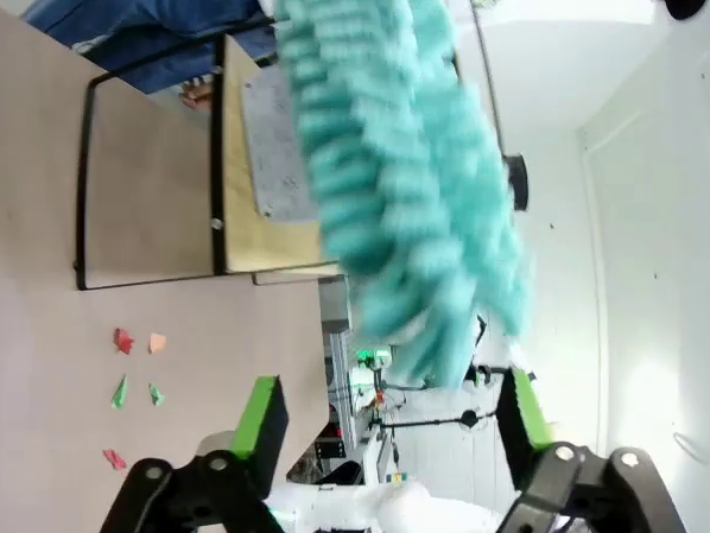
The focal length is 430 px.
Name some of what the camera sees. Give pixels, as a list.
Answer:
- teal duster [397, 166]

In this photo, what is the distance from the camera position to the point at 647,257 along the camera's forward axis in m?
2.396

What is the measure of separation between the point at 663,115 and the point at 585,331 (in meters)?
1.882

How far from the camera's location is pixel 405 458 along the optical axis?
349.8 cm

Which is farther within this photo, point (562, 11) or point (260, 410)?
point (562, 11)

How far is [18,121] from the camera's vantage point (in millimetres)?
260

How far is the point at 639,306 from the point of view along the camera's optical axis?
2.545 metres

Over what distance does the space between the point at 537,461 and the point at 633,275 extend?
125.46 inches

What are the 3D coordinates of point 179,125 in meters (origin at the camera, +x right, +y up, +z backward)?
(-0.234, 0.189, -0.522)

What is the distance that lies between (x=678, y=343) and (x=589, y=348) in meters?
1.168

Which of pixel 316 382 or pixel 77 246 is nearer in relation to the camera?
pixel 77 246

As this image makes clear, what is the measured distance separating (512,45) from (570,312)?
2184 millimetres

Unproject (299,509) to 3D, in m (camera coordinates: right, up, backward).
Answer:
(-0.124, -0.552, -0.863)

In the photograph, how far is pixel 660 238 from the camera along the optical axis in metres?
2.208

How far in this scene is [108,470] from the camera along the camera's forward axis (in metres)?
0.328

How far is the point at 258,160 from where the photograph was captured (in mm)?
347

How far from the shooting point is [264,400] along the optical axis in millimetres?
121

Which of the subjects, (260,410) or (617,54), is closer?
(260,410)
